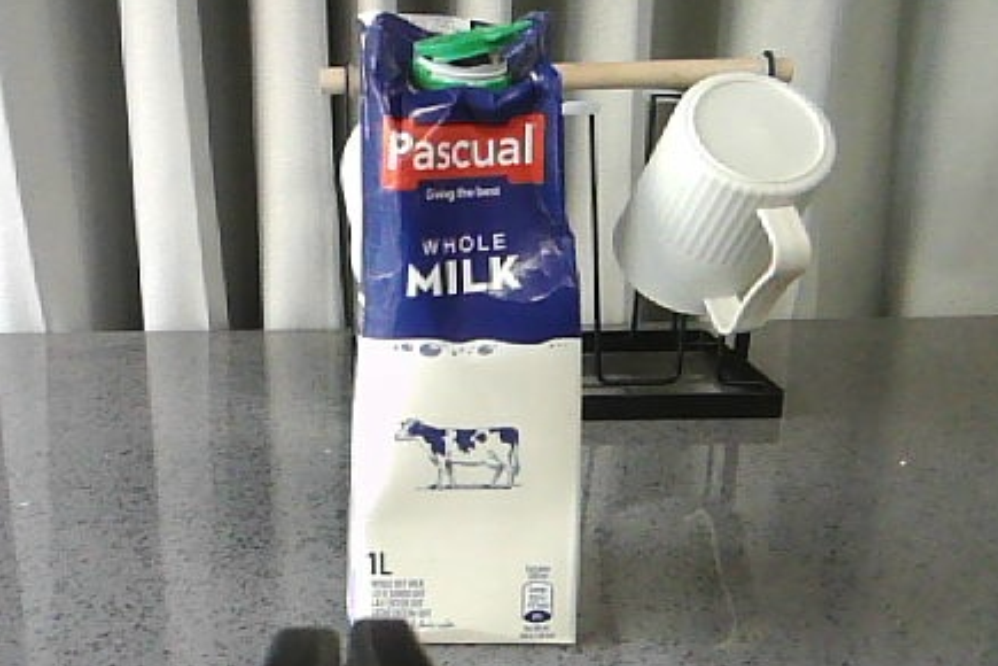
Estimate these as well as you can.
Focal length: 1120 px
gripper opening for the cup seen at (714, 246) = 8 cm.
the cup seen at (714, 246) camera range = 54 cm.
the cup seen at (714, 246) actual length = 12 cm.
